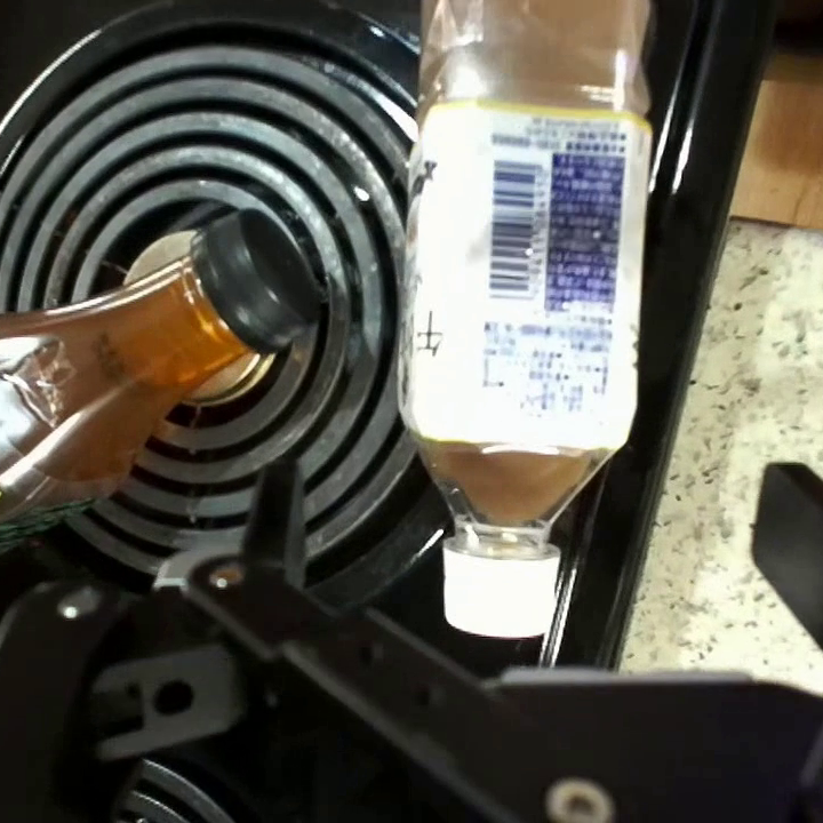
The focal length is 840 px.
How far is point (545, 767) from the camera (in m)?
0.073
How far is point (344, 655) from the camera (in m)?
0.091
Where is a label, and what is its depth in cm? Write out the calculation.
Pixel: (528, 175)
Edge pixels: (513, 443), (533, 107)
Size in pixels = √((533 - 513)² + (443 - 107)²) = 337 px
Actual size ≈ 8.3 cm
Depth = focal length · actual size / size in pixels = 840 · 8.3 / 337 = 20.7 cm
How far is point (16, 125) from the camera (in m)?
0.326
